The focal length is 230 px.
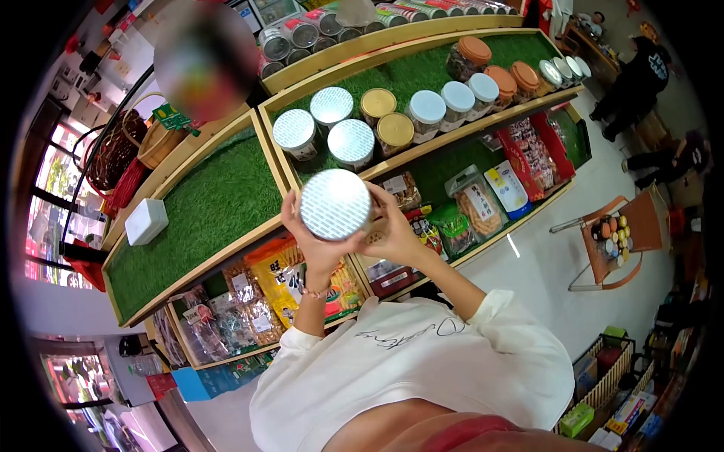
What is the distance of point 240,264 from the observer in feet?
2.876

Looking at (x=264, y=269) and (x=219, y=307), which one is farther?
(x=219, y=307)

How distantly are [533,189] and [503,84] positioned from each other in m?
0.584

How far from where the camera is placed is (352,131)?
454mm

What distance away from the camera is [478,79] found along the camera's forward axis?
39.1 cm

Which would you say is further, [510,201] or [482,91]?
[510,201]

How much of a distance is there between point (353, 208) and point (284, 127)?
0.296 meters

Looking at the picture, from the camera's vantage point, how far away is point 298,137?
46.1 cm

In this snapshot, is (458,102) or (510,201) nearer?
(458,102)

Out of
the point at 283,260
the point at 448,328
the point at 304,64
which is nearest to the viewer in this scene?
the point at 448,328

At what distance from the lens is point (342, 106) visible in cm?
45.7

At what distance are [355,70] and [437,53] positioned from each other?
0.268 m

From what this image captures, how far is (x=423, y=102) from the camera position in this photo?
393 millimetres

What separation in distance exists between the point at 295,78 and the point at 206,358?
1.385m

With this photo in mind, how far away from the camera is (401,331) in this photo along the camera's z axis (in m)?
0.318

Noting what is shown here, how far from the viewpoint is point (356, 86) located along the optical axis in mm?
551

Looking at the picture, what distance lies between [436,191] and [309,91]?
2.040 feet

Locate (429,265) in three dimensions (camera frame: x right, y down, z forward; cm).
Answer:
(9.8, 6.2, 35.8)

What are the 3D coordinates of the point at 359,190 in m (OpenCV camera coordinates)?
(-0.010, -0.049, 0.307)

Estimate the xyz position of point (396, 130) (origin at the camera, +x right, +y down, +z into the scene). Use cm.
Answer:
(5.8, -19.1, 42.7)

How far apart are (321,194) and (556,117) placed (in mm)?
1462

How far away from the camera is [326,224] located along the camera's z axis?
305 mm

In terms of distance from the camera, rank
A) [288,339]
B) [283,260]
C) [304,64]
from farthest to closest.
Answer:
1. [283,260]
2. [304,64]
3. [288,339]
